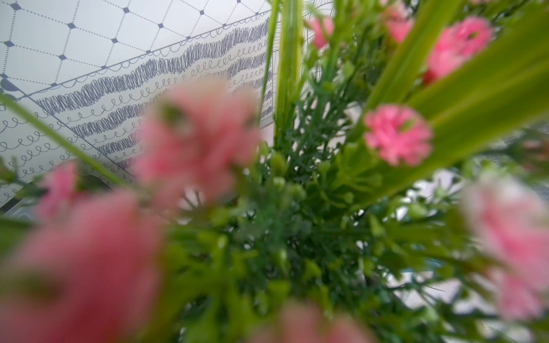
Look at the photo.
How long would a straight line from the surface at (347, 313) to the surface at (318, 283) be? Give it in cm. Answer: roughly 1.4 cm
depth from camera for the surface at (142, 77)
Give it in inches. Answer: Somewhere near 13.4 in.
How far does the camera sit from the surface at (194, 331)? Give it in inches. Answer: The surface at (194, 331) sits about 2.2 in away.
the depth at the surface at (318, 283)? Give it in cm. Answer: Somewhere near 6.9 cm.
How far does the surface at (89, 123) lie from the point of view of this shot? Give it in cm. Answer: 34.3 cm from the camera.
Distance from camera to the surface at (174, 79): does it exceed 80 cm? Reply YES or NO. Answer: NO.
